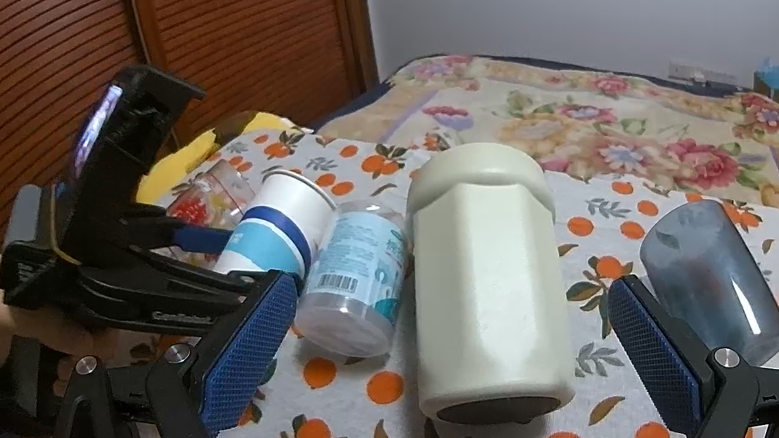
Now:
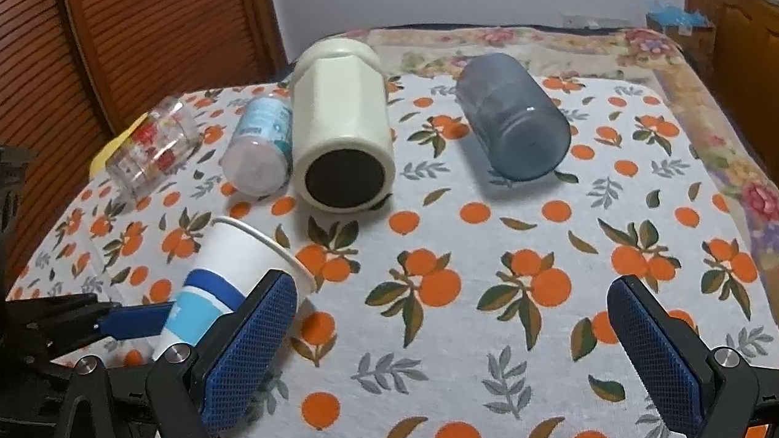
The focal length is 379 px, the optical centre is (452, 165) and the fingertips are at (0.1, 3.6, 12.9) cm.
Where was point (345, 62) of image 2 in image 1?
[505, 196]
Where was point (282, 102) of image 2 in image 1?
[390, 218]
